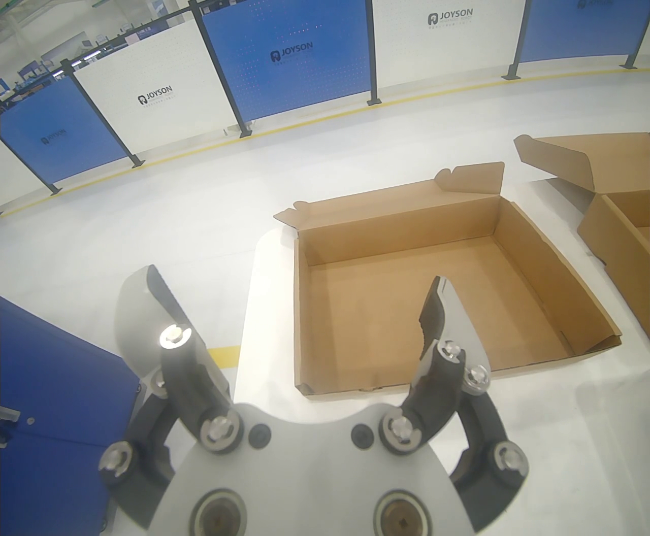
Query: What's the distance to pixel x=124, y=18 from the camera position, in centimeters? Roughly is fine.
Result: 230 cm
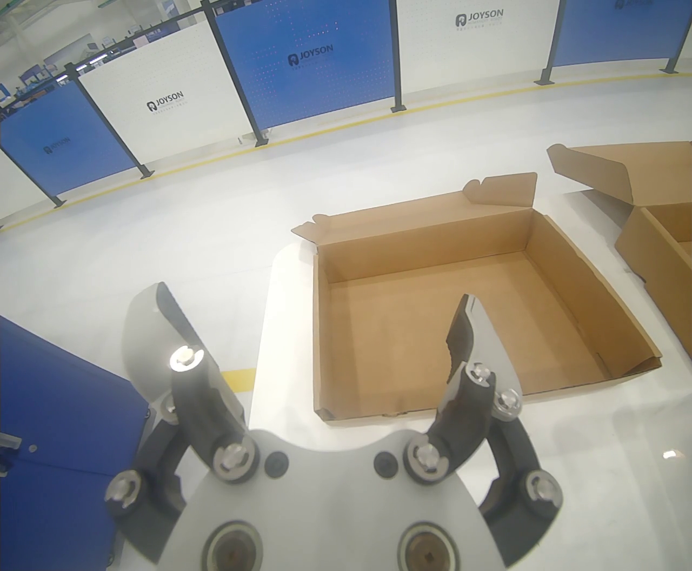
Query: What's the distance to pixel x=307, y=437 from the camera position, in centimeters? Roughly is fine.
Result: 29 cm
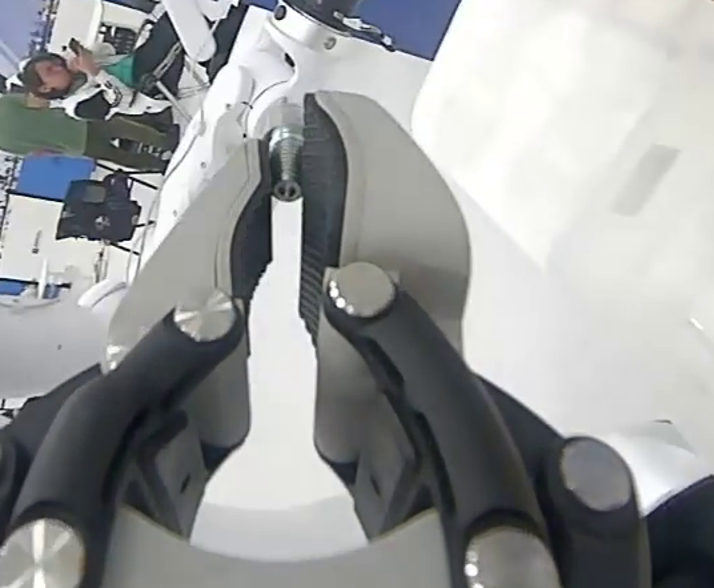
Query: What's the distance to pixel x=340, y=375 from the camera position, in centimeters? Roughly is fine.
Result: 9 cm
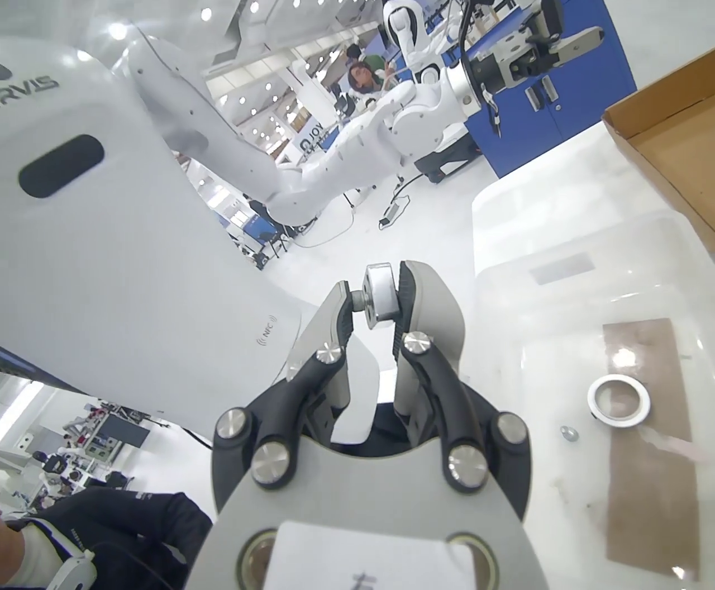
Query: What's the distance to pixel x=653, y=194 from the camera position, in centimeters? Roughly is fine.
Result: 34 cm
